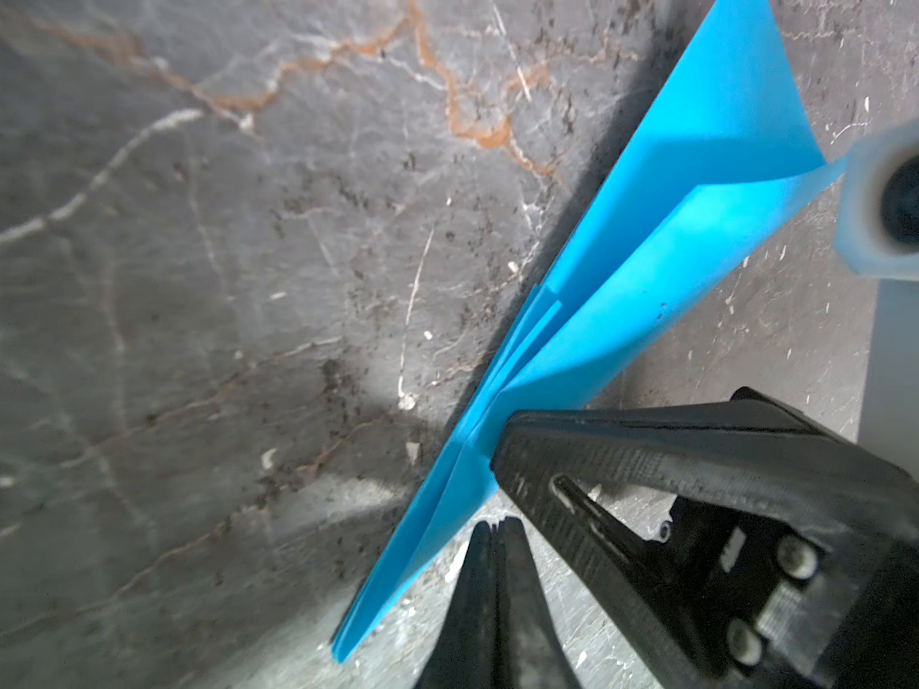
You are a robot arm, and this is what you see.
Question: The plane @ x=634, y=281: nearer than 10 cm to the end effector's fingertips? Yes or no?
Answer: yes

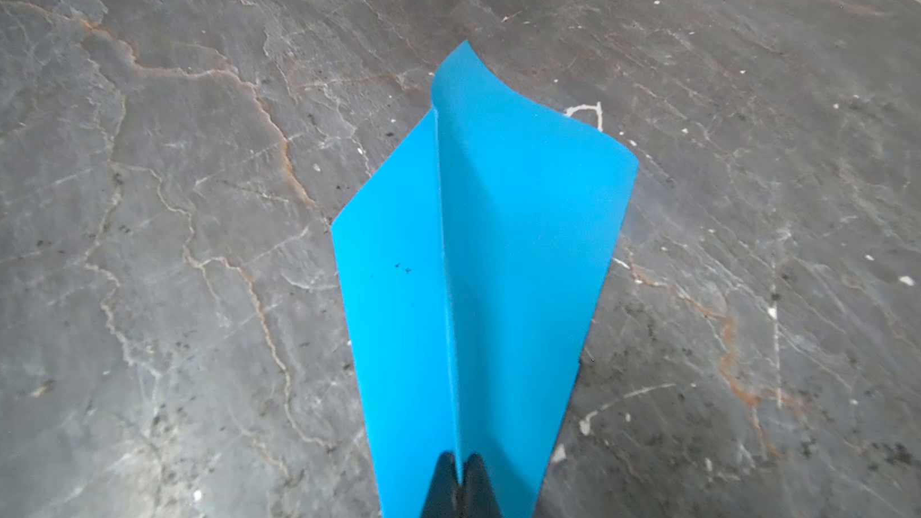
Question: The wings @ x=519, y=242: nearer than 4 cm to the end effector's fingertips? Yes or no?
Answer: no

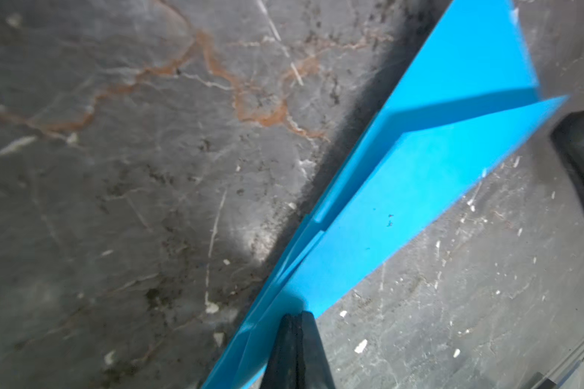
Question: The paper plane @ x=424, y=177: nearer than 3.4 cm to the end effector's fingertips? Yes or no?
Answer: no

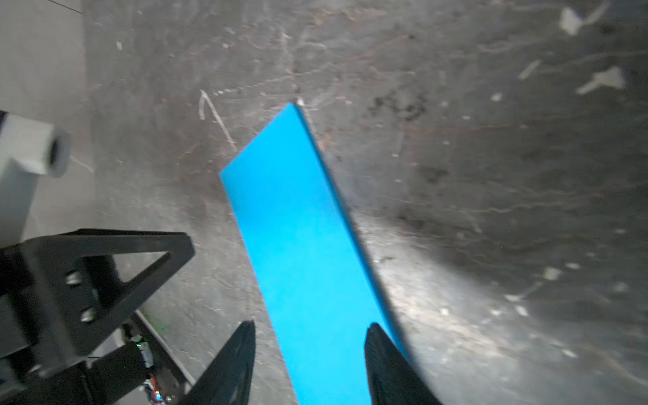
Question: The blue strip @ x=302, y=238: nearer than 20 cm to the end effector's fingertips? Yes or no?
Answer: yes

